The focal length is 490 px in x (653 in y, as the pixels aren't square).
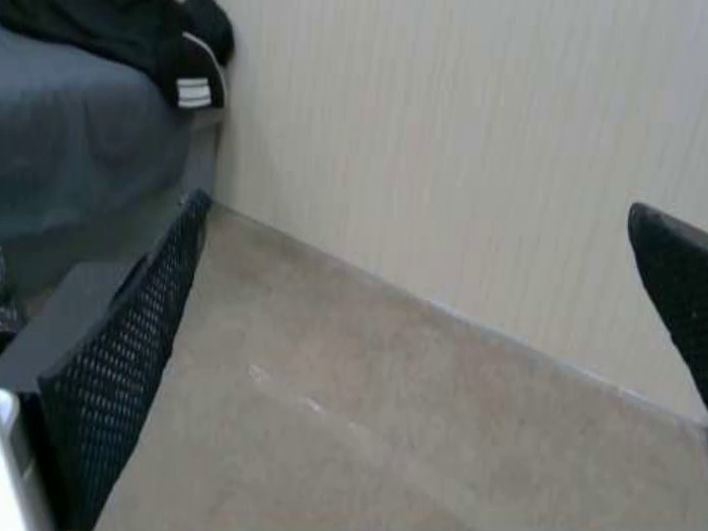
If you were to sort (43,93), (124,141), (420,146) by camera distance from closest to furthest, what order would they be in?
(43,93)
(124,141)
(420,146)

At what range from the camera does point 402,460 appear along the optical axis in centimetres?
76.9

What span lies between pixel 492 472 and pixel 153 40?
913mm

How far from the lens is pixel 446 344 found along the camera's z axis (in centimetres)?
103.9

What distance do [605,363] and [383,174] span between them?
0.562 m

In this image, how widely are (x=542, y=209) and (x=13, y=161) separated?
92.3cm

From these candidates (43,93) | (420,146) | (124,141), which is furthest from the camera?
(420,146)

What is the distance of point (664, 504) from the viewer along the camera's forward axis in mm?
797

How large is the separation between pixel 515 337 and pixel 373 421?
424 mm

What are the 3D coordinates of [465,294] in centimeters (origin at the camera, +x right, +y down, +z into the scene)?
(25.2, 4.9, 111.4)

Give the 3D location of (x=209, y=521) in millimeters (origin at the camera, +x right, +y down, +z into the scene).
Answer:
(-174, 234, 634)

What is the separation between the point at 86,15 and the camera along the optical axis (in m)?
1.039

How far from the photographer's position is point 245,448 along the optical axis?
73.2 cm

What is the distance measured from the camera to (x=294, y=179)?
121.8cm

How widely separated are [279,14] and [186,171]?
34.4 centimetres

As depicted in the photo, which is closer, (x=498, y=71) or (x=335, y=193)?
(x=498, y=71)

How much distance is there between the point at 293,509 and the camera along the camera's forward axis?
2.190ft

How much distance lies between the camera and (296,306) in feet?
3.411

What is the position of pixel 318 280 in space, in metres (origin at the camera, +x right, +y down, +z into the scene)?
(-0.078, 0.025, 1.137)

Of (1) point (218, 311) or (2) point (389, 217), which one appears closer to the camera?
(1) point (218, 311)

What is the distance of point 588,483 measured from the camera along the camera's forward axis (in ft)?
2.634

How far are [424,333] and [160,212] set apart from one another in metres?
0.610

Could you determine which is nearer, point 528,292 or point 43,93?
point 43,93
